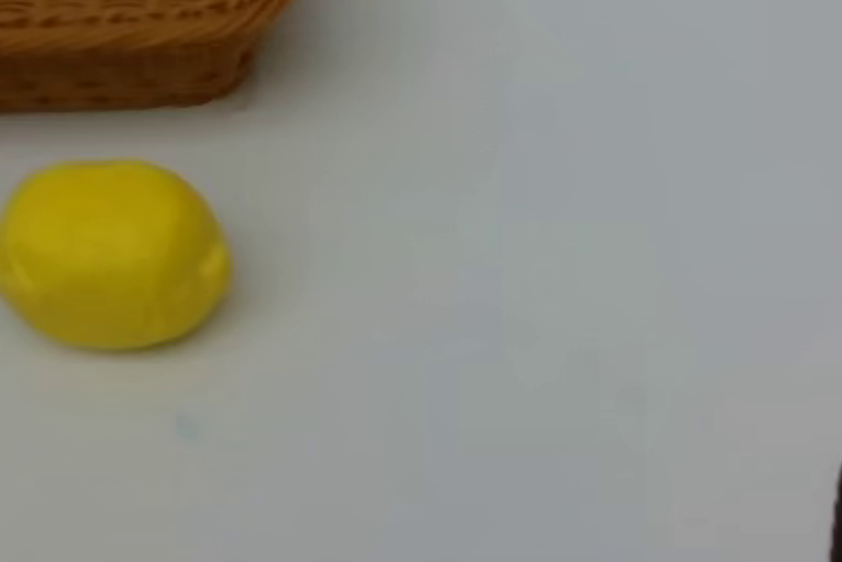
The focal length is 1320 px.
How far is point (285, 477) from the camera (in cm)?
43.1
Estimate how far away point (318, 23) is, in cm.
58.2
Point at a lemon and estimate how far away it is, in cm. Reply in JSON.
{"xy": [104, 252], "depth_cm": 43.6}
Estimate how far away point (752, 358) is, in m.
0.447
